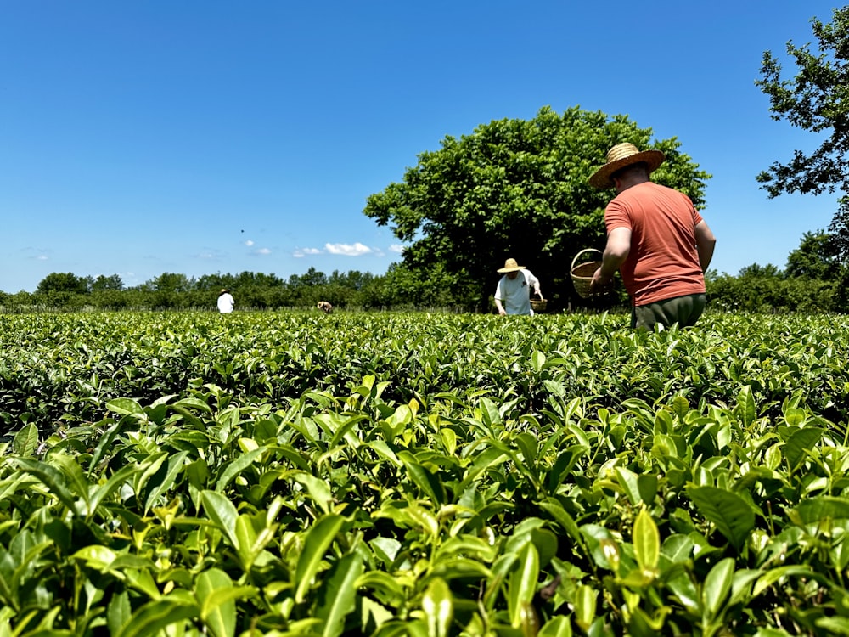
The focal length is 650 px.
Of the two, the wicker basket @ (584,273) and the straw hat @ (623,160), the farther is the wicker basket.
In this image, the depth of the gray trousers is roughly 3.10 m.
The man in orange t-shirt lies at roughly 3.00 m from the camera.
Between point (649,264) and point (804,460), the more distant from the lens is point (649,264).
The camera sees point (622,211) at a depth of 2.97 m.
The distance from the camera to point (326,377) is 2.45 m.
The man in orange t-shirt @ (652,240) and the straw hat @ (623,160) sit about 0.46 m from each other.
